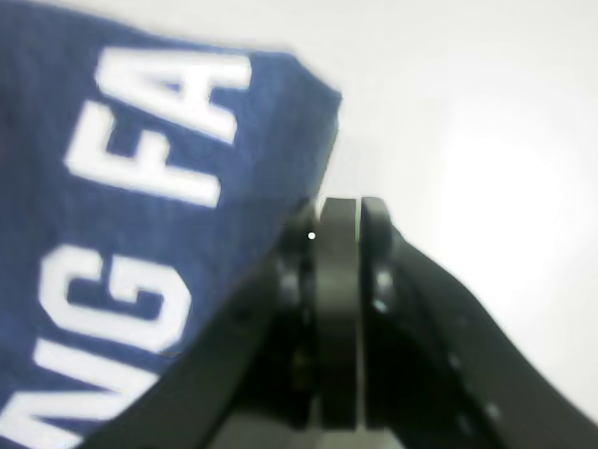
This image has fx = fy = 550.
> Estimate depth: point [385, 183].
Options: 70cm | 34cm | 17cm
17cm
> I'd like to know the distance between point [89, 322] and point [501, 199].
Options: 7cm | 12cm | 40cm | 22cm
12cm
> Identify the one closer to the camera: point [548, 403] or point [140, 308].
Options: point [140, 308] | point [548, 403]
point [548, 403]
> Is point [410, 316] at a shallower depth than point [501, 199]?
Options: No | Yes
Yes
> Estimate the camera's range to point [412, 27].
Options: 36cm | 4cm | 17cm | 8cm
17cm
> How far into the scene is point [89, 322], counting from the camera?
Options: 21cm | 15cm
15cm
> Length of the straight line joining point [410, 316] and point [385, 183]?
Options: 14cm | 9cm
9cm
